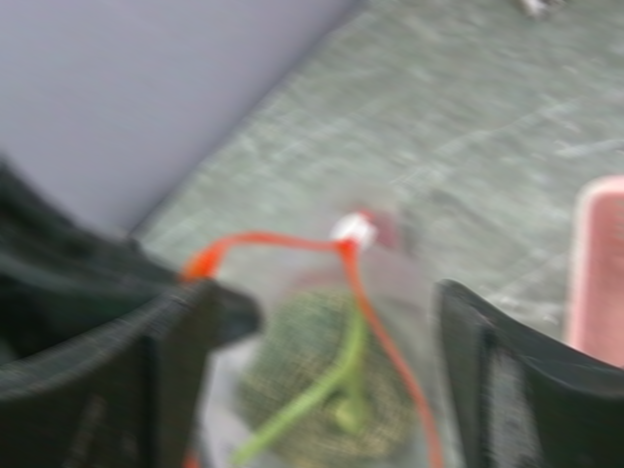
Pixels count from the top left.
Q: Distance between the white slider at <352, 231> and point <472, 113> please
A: 0.272 metres.
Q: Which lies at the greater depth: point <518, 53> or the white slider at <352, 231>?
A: Point <518, 53>.
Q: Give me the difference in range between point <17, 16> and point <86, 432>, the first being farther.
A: 0.372 metres.
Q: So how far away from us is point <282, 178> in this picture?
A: 0.535 metres.
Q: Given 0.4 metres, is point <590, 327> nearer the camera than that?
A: Yep.
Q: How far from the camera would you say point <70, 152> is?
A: 0.551 metres.
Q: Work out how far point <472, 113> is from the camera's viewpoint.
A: 0.447 metres.
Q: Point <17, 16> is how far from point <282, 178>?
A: 0.275 metres.
